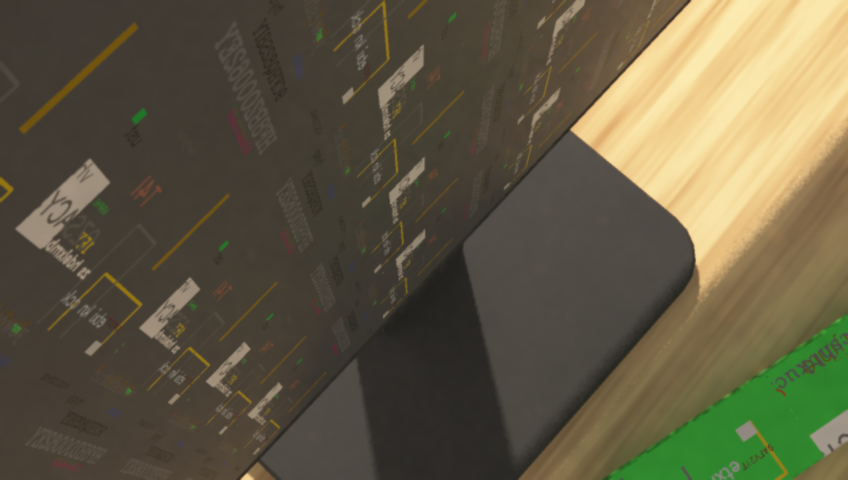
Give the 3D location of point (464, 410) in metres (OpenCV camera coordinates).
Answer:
(0.019, 0.079, 0.516)

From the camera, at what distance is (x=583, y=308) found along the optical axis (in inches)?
20.81

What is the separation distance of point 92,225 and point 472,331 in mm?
359

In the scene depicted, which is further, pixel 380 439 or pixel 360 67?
pixel 380 439

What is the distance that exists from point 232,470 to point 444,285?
6.26 inches

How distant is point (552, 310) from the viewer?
52.8 centimetres

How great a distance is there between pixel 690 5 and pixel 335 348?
0.970ft

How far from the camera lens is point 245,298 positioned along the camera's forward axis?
0.272m

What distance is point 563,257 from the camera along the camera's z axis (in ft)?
1.757

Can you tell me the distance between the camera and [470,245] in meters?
0.537

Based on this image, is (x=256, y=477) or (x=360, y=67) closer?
(x=360, y=67)

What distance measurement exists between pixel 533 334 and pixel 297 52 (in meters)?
0.348

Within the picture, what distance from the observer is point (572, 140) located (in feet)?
1.810

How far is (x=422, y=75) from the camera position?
0.852ft

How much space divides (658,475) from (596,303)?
0.088 meters

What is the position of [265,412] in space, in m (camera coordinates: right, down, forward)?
(-0.054, 0.059, 0.384)

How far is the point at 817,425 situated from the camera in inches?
19.12

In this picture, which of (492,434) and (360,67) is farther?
(492,434)

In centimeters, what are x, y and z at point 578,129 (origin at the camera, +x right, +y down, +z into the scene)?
(7.8, -5.6, 56.4)

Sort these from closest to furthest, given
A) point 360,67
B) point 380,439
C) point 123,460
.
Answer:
point 360,67 < point 123,460 < point 380,439

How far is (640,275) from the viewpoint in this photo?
1.748ft

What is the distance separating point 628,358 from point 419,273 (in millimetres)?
148

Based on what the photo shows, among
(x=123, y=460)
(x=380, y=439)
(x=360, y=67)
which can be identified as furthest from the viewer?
(x=380, y=439)
